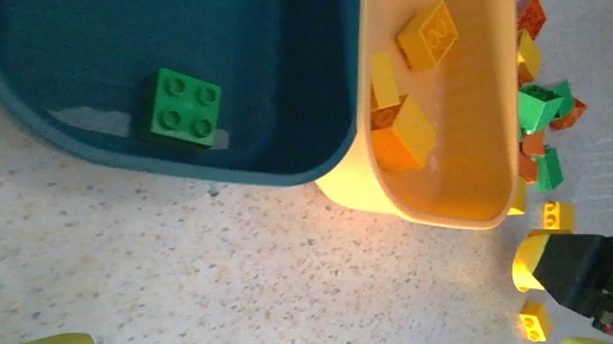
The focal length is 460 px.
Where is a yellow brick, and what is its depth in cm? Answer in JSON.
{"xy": [429, 37], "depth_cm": 33.9}
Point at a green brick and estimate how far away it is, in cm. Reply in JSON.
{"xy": [184, 109], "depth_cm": 21.8}
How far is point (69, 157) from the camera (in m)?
0.21
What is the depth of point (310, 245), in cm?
28.8
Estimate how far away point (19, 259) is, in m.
0.19
